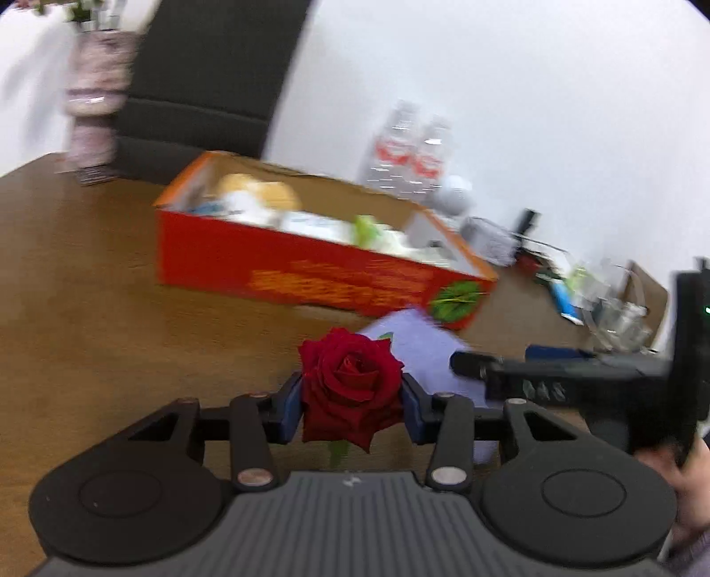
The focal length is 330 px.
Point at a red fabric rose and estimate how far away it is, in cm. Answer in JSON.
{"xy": [351, 373], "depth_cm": 12.2}
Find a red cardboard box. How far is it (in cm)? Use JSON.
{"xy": [203, 253], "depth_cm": 24.4}
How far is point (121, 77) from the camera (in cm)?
33.3
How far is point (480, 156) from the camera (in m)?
0.603
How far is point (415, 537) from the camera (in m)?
0.043
